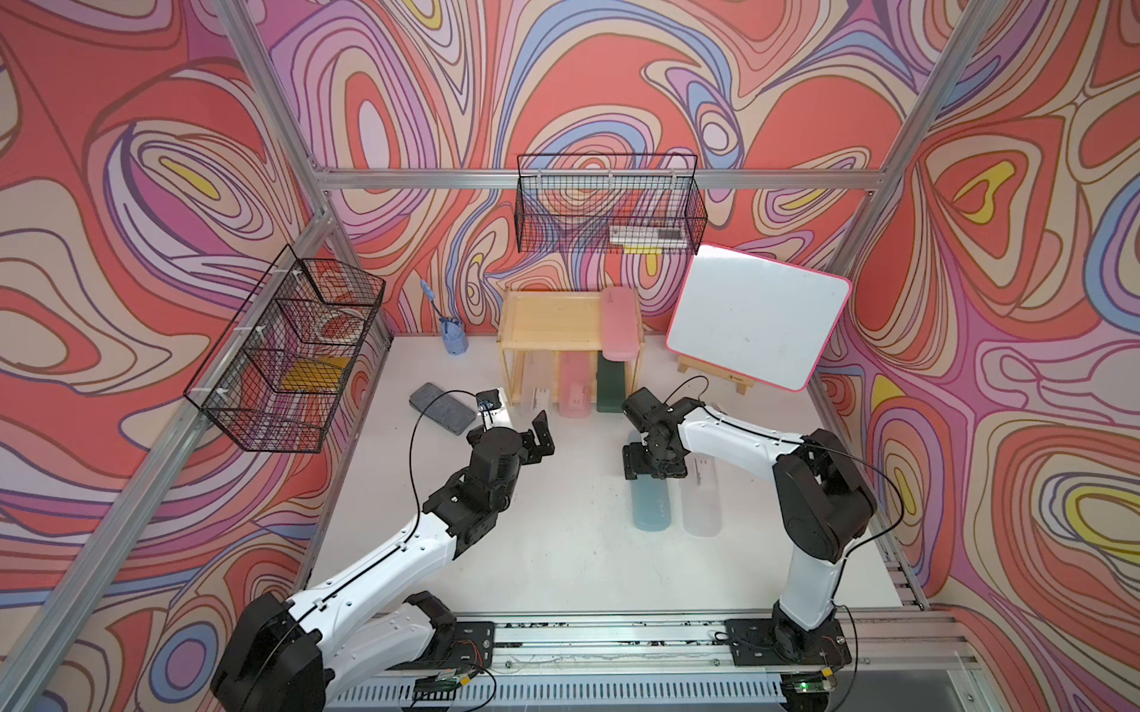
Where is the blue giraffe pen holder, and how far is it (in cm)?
(455, 340), 114.7 cm
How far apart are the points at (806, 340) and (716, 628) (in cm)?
63.3
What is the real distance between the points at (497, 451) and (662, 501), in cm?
43.5
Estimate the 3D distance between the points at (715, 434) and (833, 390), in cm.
69.4
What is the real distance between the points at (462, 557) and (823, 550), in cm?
44.5
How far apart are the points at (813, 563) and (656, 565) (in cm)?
34.6
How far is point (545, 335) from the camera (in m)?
0.938
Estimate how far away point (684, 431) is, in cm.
65.5
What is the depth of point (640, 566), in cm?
84.0
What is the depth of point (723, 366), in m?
1.086
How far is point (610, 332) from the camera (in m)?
0.947
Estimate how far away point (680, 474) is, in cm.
85.2
